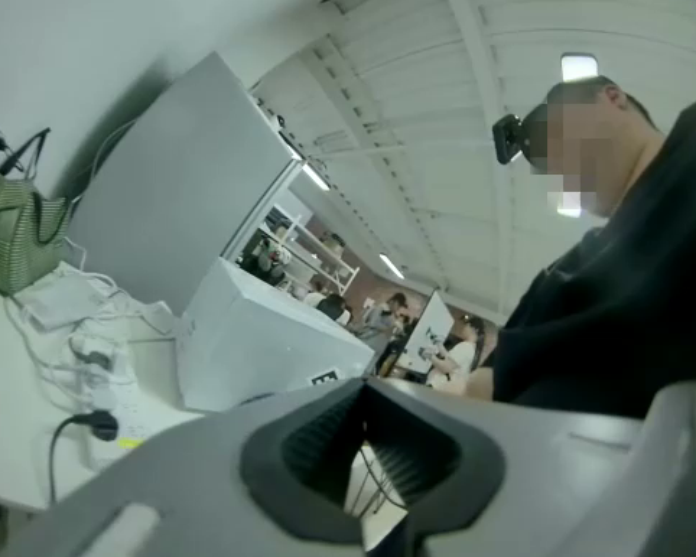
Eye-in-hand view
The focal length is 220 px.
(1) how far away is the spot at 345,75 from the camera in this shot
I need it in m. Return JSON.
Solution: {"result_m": 1.633}
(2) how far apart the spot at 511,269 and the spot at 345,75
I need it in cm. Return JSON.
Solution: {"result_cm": 332.5}
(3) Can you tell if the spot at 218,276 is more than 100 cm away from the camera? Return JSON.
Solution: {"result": false}
